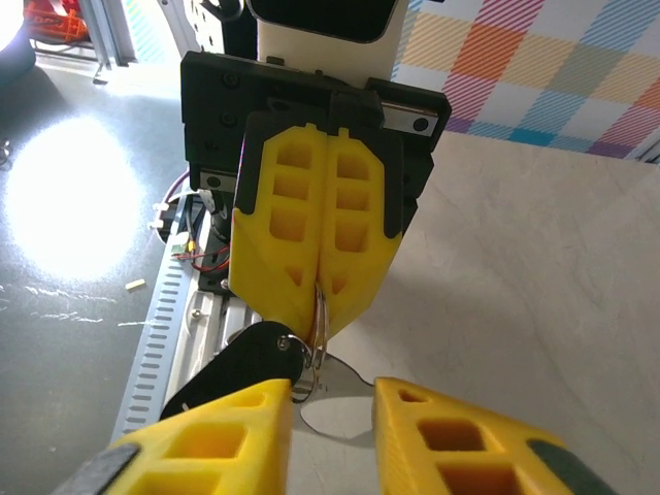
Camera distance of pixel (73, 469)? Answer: about 37.2 cm
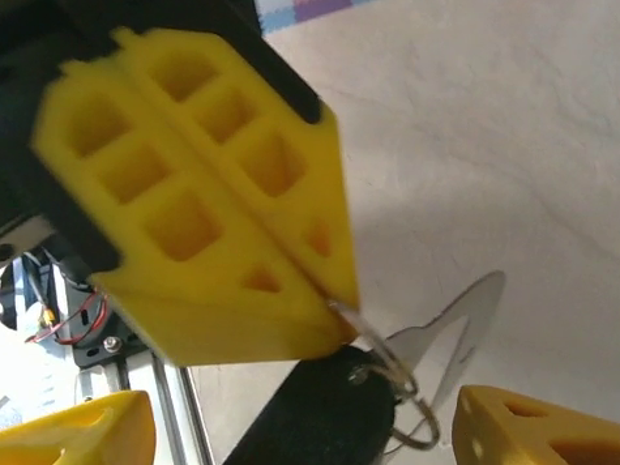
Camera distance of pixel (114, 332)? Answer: about 43.1 cm
